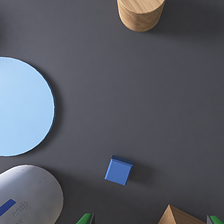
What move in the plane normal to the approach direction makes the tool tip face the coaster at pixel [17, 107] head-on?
4.7 in to the left, then 2.6 in up
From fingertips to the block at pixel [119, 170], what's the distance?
2.2 in
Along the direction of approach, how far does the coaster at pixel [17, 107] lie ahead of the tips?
2.2 in
